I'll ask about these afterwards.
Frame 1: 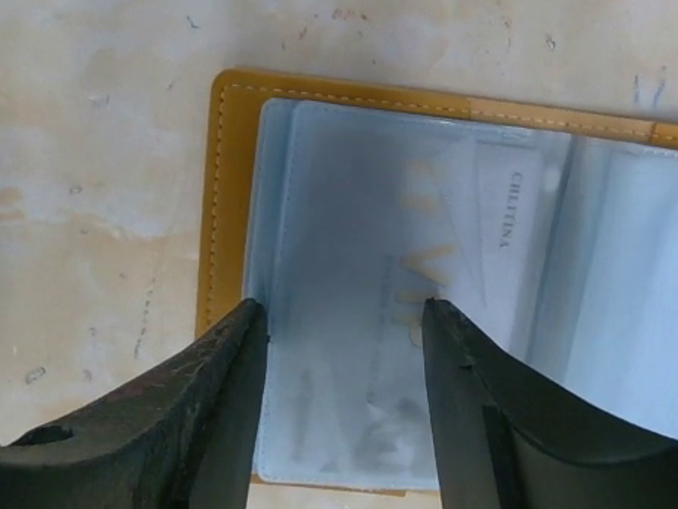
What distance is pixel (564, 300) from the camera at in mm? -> approximately 147 millimetres
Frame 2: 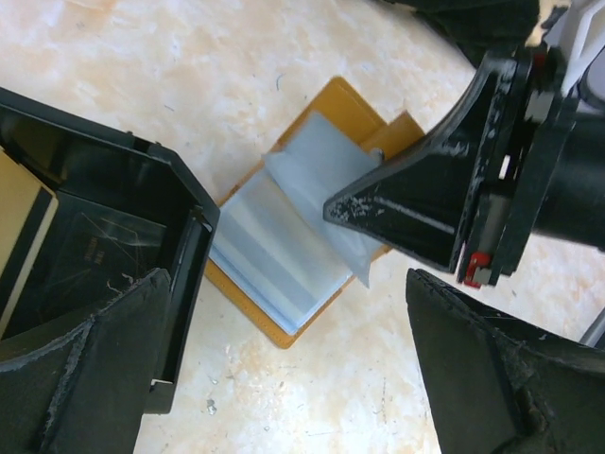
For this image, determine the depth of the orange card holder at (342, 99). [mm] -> approximately 237 millimetres
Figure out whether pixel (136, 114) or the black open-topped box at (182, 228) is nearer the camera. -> the black open-topped box at (182, 228)
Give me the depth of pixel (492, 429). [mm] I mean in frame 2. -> approximately 88 millimetres
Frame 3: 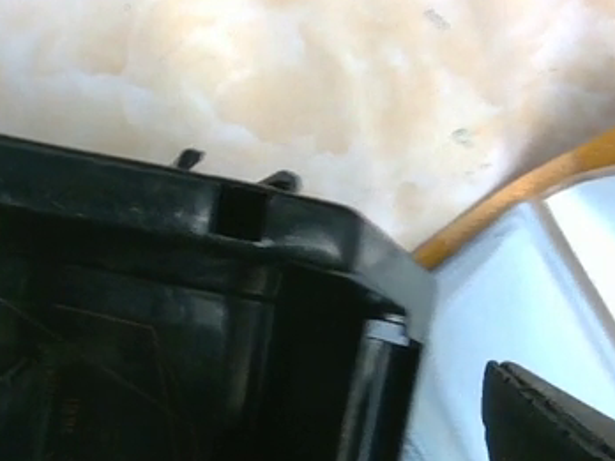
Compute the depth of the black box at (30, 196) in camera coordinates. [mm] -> approximately 94 millimetres
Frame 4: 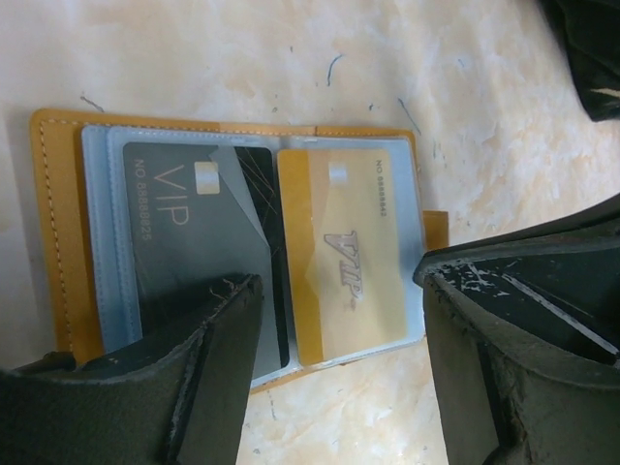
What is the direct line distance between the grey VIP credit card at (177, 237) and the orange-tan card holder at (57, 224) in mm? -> approximately 33 millimetres
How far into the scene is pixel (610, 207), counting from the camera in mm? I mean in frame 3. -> approximately 185 millimetres
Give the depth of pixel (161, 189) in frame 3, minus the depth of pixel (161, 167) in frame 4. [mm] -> -38 millimetres
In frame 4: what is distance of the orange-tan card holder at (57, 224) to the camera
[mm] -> approximately 127 millimetres
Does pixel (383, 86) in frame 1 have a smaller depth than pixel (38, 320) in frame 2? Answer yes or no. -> yes
